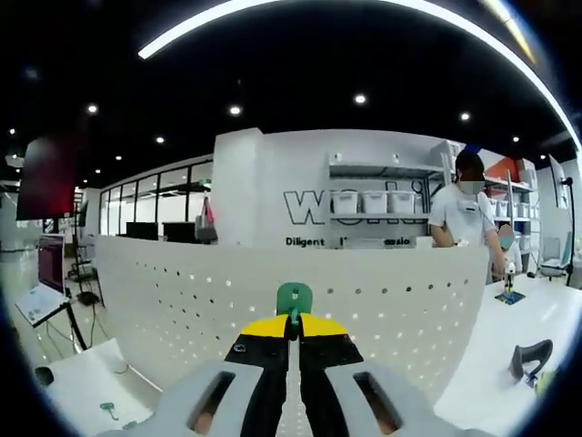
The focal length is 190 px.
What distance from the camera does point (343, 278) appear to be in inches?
6.55

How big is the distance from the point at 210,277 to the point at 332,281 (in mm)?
130

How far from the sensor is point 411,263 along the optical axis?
154 millimetres

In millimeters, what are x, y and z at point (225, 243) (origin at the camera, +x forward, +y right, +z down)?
(2581, -969, 262)

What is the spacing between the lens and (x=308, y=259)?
0.172 m

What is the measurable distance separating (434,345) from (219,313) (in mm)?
255

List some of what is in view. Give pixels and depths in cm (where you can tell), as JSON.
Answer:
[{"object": "person", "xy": [464, 218]}, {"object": "white table", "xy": [82, 382]}, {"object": "small green hook", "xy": [294, 298], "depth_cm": 12.6}, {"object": "white perforated board", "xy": [364, 300], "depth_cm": 16.3}]

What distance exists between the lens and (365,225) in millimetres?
2423

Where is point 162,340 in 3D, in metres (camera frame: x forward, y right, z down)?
(0.218, -0.217, 0.191)

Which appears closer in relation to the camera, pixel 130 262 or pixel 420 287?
pixel 420 287

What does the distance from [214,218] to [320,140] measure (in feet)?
6.316

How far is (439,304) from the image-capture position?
0.146 metres

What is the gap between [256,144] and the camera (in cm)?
259.1

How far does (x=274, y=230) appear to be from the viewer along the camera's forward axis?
2.703 m

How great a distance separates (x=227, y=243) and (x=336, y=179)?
1738 mm

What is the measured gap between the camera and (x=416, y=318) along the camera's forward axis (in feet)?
0.496

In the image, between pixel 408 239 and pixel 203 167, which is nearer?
pixel 408 239
